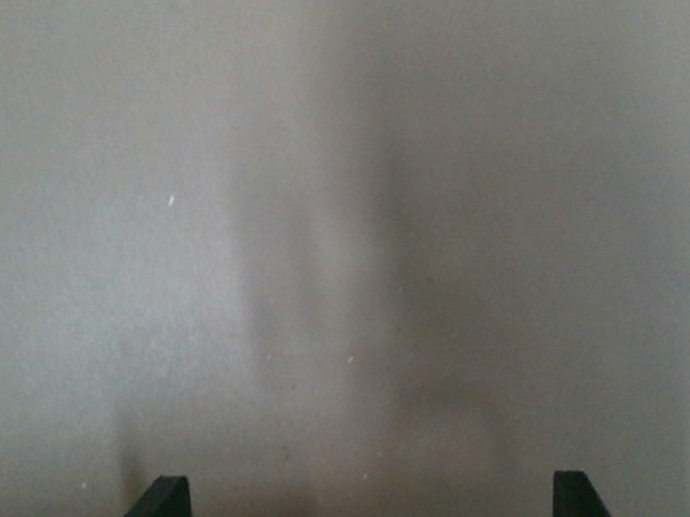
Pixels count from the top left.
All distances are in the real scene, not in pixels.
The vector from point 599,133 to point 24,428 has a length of 28.8 cm.
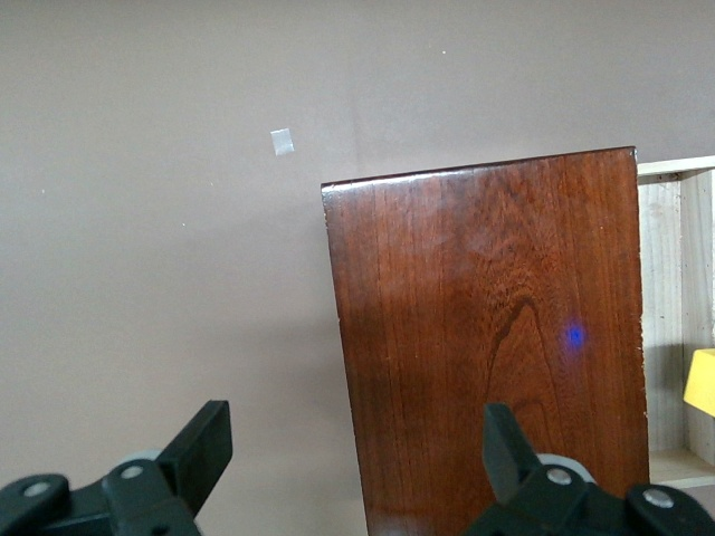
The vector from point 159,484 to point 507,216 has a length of 31.1 cm.
